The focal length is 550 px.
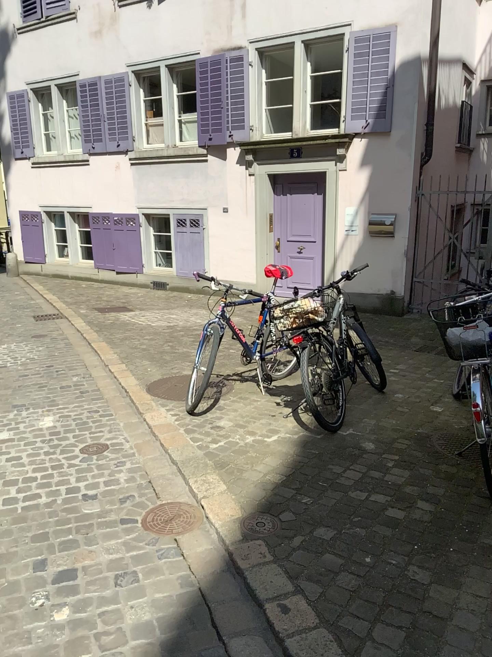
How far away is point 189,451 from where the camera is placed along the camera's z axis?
130 inches

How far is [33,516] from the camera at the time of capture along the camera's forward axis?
2680 mm

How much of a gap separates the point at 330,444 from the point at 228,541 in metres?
1.18

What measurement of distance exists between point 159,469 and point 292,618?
4.52 feet

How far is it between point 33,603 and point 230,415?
193 cm

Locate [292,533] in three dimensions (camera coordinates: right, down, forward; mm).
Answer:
(201, 921, 2441)

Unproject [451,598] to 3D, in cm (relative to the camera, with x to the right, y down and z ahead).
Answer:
(76, 102, 206)

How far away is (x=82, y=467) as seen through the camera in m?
3.19

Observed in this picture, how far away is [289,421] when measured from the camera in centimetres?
376

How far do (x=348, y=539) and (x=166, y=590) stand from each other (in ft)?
2.66

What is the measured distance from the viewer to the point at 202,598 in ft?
6.88

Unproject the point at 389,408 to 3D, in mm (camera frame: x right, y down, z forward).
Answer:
(1082, 618, 4164)

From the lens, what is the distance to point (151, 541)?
2.46m

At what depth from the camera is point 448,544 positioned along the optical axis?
7.90ft

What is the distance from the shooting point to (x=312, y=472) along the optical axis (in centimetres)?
303

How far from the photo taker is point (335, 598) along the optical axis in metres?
2.03
